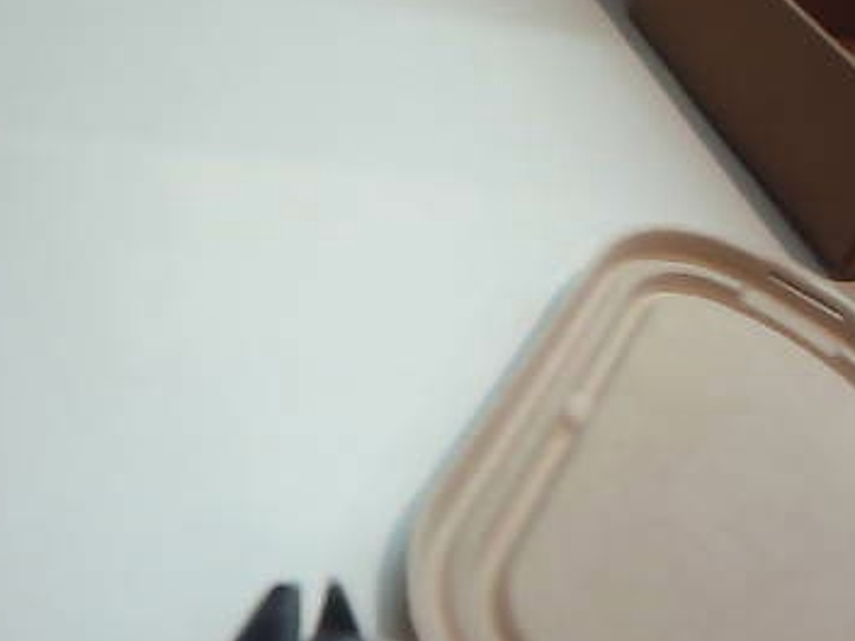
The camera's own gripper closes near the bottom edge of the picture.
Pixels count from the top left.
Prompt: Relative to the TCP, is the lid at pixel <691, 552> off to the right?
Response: Yes

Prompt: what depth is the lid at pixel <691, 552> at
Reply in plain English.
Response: It's roughly 27.2 centimeters from the lens.

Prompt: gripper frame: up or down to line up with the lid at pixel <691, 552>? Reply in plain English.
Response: Move the gripper down.

